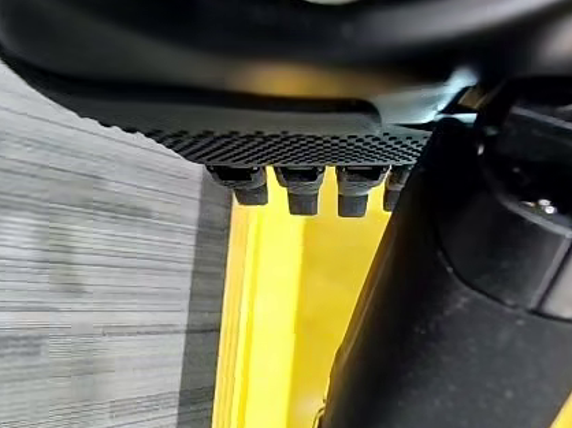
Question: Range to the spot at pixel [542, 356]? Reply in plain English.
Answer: The spot at pixel [542, 356] lies at roughly 6.3 centimeters from the camera.

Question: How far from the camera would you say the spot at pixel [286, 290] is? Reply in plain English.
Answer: The camera is separated from the spot at pixel [286, 290] by 58.2 centimeters.

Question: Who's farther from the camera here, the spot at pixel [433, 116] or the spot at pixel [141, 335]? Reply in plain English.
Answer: Between the spot at pixel [141, 335] and the spot at pixel [433, 116], the one that lies farther from the camera is the spot at pixel [141, 335].

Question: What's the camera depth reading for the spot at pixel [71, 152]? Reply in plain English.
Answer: The range from the camera to the spot at pixel [71, 152] is 59.6 centimeters.

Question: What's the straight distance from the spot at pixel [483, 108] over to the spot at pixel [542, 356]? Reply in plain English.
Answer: The distance separating the spot at pixel [483, 108] and the spot at pixel [542, 356] is roughly 4.1 centimeters.

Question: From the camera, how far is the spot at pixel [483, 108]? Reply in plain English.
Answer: The spot at pixel [483, 108] is at a depth of 6.2 centimeters.

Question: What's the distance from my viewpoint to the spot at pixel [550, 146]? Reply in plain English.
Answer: The z-distance from the camera to the spot at pixel [550, 146] is 5.9 centimeters.

